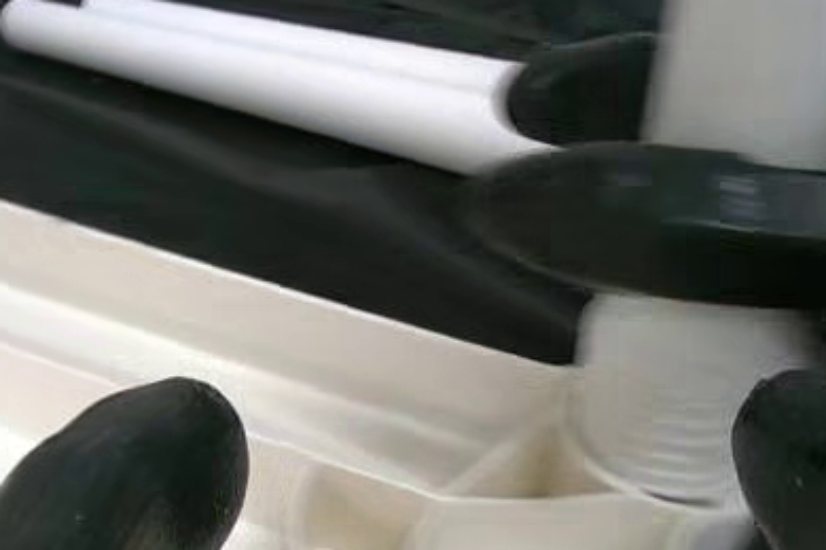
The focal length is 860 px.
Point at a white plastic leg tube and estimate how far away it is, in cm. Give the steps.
Location: (403, 121)
Endpoints: (265, 117), (281, 51)
Size in pixels = √((281 − 265)² + (117 − 51)²) = 68 px
Physical size ≈ 3.7 cm
Depth = focal length × physical size ÷ size in pixels = 860 × 3.7 ÷ 68 = 46.8 cm
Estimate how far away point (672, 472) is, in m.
0.215
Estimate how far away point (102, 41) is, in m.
0.523
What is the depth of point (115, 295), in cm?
31.7
